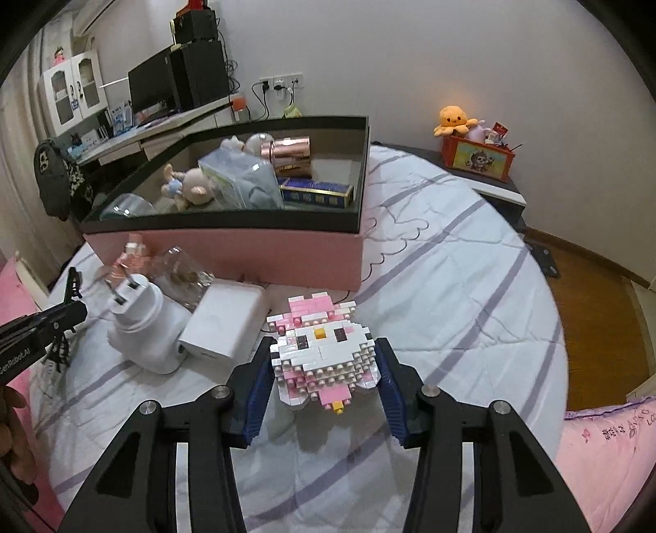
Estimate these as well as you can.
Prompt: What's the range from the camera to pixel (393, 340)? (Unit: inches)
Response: 5.4 in.

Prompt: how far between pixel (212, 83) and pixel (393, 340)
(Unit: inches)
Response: 56.1 in.

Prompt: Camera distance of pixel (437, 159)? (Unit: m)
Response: 1.012 m.

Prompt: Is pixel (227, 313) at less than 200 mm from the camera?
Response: Yep.

